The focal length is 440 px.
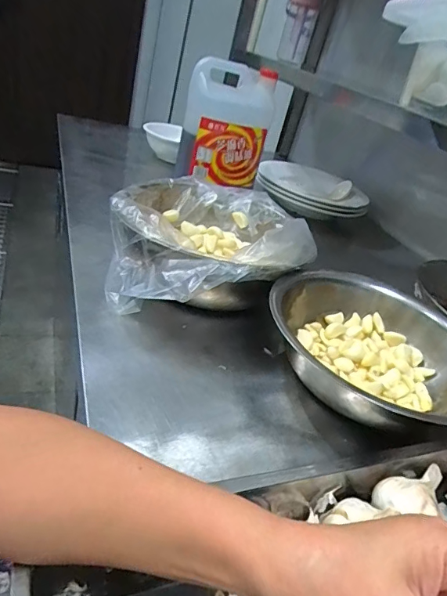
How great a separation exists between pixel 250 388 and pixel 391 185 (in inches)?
39.54

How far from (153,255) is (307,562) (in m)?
0.41

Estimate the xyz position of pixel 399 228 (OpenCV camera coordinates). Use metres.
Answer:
(0.535, -0.211, 1.344)

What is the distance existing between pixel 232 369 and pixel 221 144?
1.840ft

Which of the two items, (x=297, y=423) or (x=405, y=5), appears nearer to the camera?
(x=297, y=423)

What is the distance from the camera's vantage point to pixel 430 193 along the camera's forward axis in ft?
4.20

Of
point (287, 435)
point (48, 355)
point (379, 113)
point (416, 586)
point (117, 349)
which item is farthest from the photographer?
point (48, 355)

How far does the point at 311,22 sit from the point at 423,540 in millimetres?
1422

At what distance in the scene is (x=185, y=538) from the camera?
0.23m

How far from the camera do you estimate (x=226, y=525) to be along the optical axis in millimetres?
228

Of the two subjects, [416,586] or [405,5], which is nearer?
[416,586]

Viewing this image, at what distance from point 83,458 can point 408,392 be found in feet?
1.44

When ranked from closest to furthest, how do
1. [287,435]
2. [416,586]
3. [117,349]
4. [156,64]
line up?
[416,586] → [287,435] → [117,349] → [156,64]

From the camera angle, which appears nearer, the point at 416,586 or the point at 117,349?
the point at 416,586

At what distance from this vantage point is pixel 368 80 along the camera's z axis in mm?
1456

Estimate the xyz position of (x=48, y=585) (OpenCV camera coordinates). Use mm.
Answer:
(-115, 189, 290)

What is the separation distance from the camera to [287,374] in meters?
0.55

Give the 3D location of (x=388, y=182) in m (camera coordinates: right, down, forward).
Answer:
(0.484, -0.339, 1.296)

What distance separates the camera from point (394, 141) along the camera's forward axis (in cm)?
123.3

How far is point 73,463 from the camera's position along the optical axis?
25.1cm

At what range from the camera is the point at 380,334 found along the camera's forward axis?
0.64m

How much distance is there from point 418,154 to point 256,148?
53.3cm

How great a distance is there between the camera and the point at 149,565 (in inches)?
9.40
